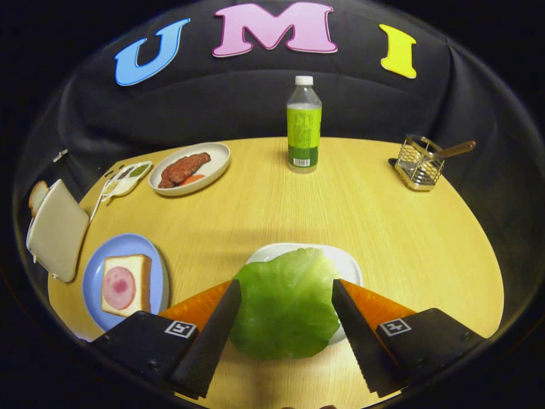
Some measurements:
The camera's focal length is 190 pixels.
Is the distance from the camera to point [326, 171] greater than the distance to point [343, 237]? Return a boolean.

True

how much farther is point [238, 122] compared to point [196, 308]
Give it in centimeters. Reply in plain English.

Something like 44.6 centimetres.

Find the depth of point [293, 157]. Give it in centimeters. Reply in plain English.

Close to 35.0 centimetres.

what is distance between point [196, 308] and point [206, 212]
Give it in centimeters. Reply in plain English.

I get 23.2 centimetres.

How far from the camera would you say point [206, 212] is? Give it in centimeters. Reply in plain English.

Its depth is about 30.7 centimetres.

